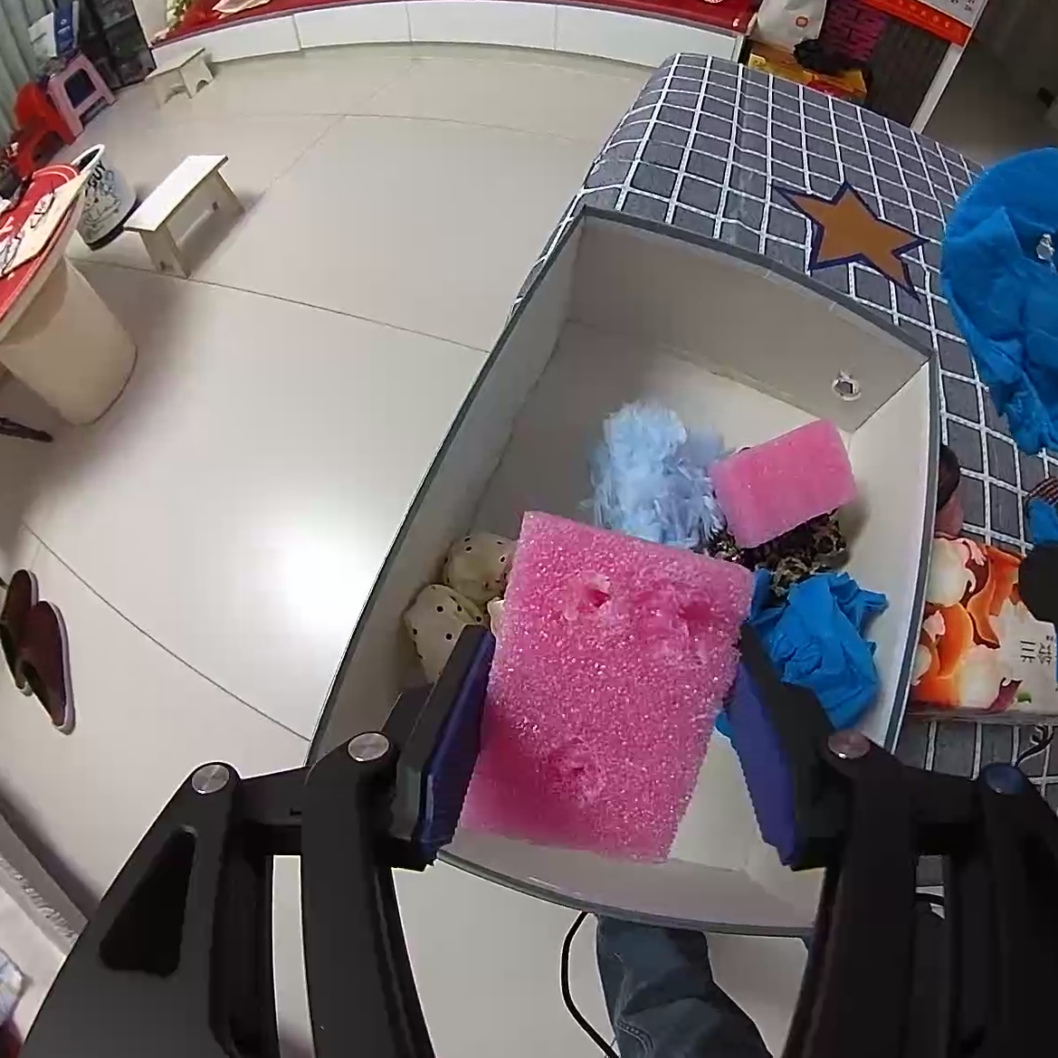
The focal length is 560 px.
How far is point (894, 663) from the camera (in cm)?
19.7
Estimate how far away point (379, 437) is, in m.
0.897
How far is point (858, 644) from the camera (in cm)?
19.5
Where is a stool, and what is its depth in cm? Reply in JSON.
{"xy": [195, 177], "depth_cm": 90.5}
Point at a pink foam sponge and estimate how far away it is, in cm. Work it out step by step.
Pixel: (788, 480)
Edge pixels: (767, 440), (801, 523)
Span in the image = √((801 − 767)² + (523 − 440)²) = 90 px
Actual span ≈ 4.2 cm
Distance from the camera = focal length × actual span ÷ span in the image = 560 × 4.2 ÷ 90 = 26.1 cm
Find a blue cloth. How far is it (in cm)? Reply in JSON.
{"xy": [1054, 345], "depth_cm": 9.5}
